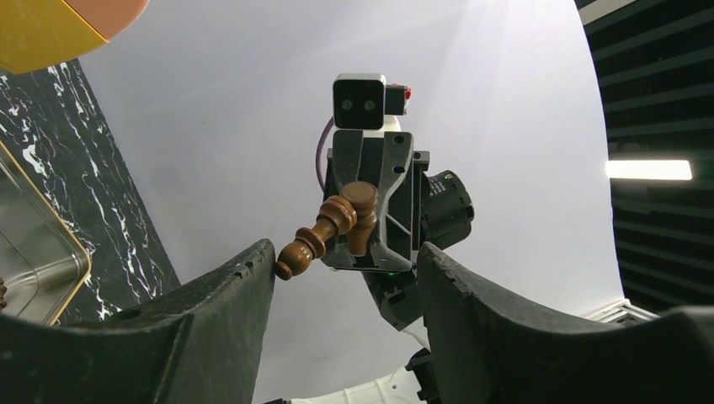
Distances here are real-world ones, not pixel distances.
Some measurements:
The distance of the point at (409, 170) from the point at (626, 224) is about 278 centimeters.
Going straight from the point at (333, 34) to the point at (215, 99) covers 27 centimeters.
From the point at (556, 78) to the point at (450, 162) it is 30 centimeters.
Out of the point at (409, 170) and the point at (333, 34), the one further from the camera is the point at (333, 34).
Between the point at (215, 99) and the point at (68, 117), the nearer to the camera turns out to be the point at (68, 117).
